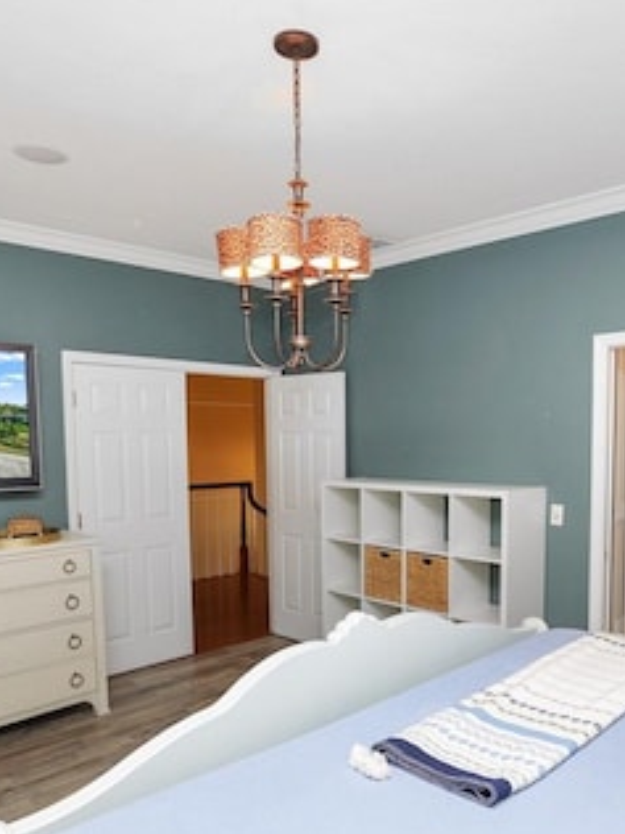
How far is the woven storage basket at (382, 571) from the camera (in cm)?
419.9
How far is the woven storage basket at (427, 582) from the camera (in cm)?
395.8
